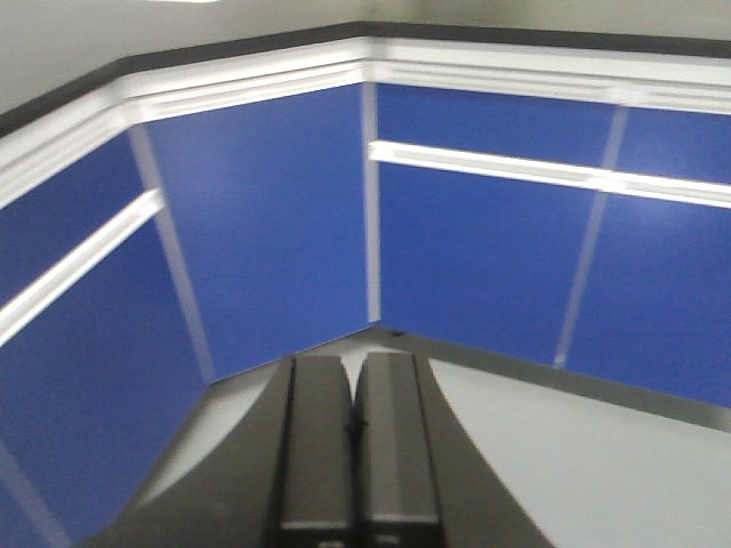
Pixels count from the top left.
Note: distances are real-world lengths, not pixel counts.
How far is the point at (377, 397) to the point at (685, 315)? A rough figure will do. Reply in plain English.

A string stretched from the point at (377, 397) to the point at (685, 315) would measure 1093 millimetres.

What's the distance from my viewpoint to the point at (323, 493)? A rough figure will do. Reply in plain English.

The depth at the point at (323, 493) is 79 millimetres.

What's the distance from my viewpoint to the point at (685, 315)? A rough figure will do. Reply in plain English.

The distance between the lens and the point at (685, 315) is 1014 millimetres.

